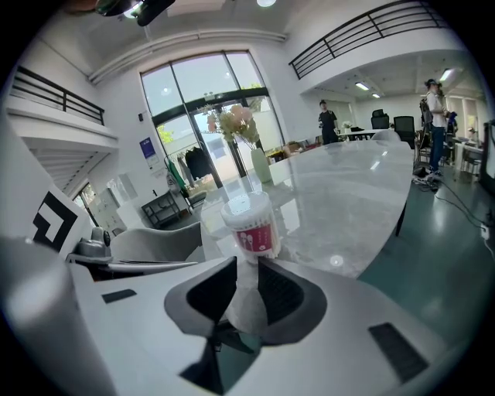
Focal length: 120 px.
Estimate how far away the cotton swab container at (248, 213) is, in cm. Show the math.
Actual size ≈ 4.4 cm
Edge pixels: (232, 233), (274, 221)
Size in pixels = √((274 − 232)² + (233 − 221)²) = 44 px
Distance = focal length × actual size ÷ size in pixels = 120 × 4.4 ÷ 44 = 12.0 cm
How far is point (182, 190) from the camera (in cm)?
255.8
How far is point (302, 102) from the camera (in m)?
3.045
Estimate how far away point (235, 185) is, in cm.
57.8
